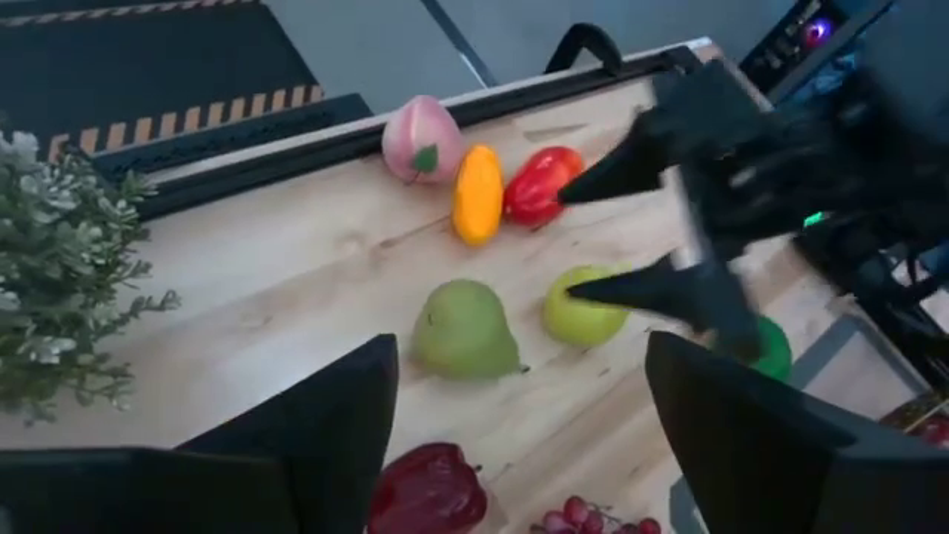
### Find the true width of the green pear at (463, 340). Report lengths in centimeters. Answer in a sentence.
Width-wise, the green pear at (463, 340) comes in at 7.6 centimetres.

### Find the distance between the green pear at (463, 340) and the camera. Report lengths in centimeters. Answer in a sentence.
The green pear at (463, 340) has a depth from the camera of 36.8 centimetres.

